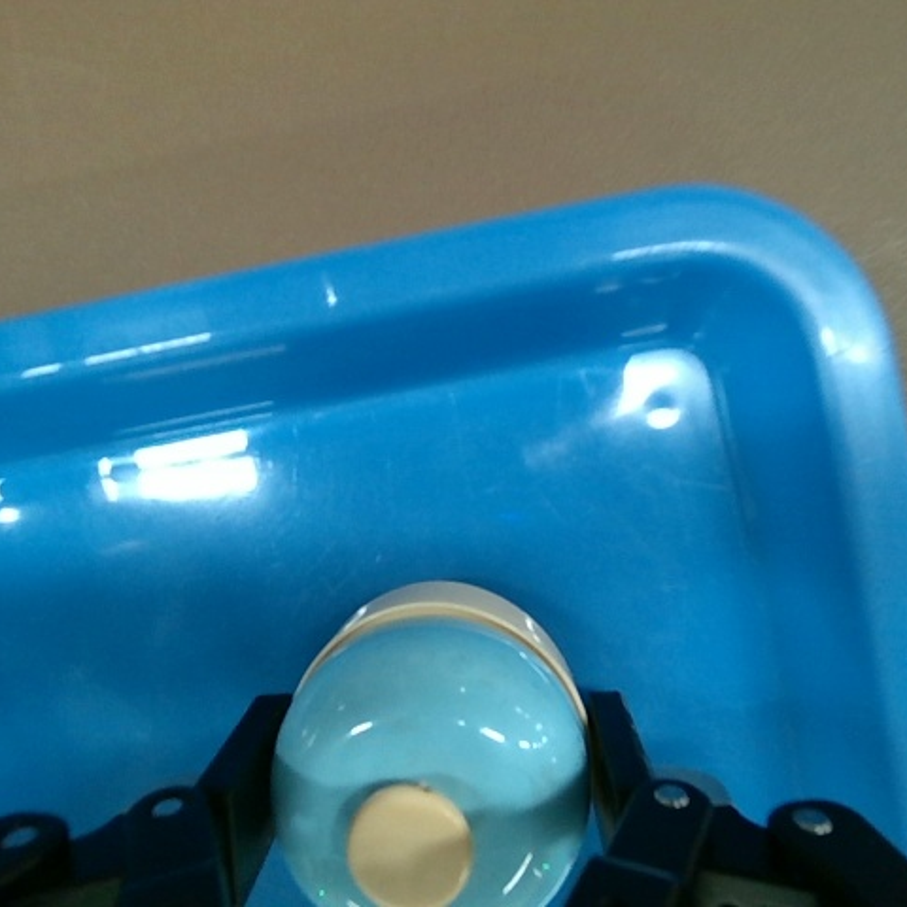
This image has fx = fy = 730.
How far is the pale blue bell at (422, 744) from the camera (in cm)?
12.9
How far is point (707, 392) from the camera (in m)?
0.159
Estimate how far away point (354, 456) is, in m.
0.164
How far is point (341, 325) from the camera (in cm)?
13.3
